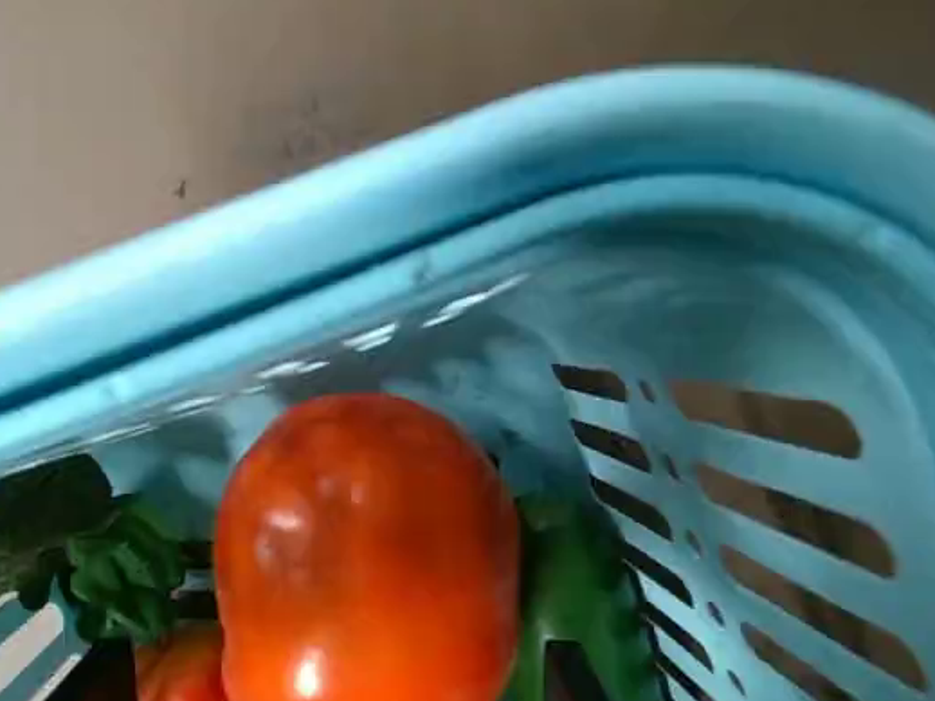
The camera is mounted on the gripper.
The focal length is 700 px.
For the gripper to line up with the orange-red tomato at (364,570), what vertical move in the gripper's frame is needed? Tell me briefly.

Approximately 24 millimetres up.

whats the distance to the green vegetable at (570,599) from the gripper fingers
Tell me briefly.

65 millimetres from the fingertips.

Estimate how far the orange-red tomato at (364,570) sits to the left or right of the gripper tips. Tell me briefly.

Just about 5 millimetres to the right.

Guess how far the orange-red tomato at (364,570) is from the lens. Tell me briefly.

Roughly 137 millimetres.

